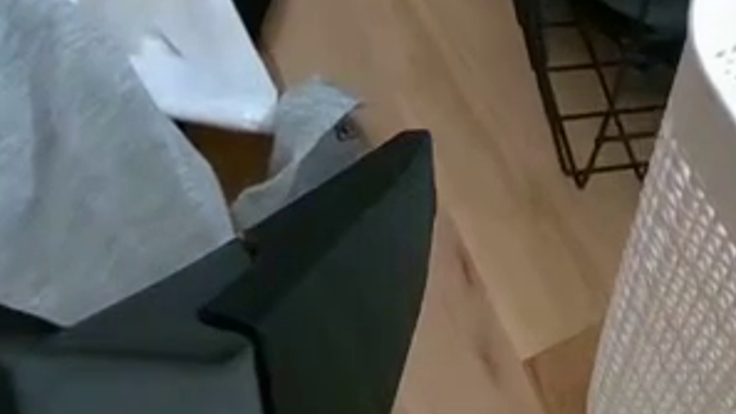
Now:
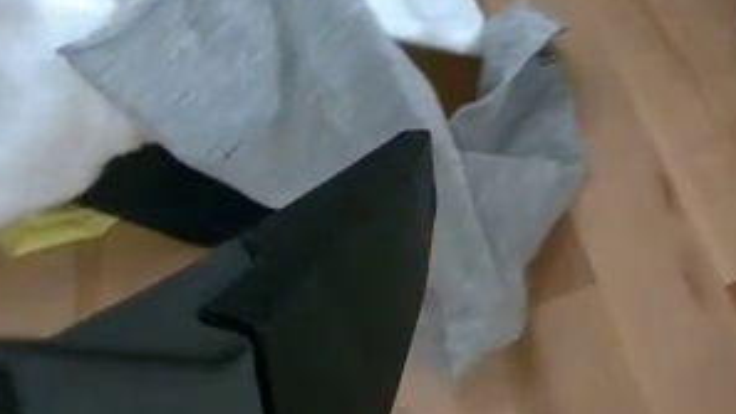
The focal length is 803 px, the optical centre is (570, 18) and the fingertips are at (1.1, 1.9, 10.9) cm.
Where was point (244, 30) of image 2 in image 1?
out of view
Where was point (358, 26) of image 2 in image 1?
[130, 104]
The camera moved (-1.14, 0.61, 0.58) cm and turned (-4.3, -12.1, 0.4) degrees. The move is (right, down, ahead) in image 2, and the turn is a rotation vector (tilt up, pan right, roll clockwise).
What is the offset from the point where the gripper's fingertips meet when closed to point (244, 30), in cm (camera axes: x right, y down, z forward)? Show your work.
Match in image 1: out of view, so can't triangulate
Depth by eye ≈ 26.5 cm
Right of the camera = (x − centre x) × depth ÷ focal length = (244 − 570) × 26.5 ÷ 803 = -10.8 cm
Down from the camera = (y − centre y) × depth ÷ focal length = (30 − 18) × 26.5 ÷ 803 = 0.4 cm
From the fingertips = (right, down, depth) − fingertips = (-10.8, 0.4, 26.5) − (1.1, 1.9, 10.9) = (-11.9, -1.5, 15.6) cm
Between the fingers? no
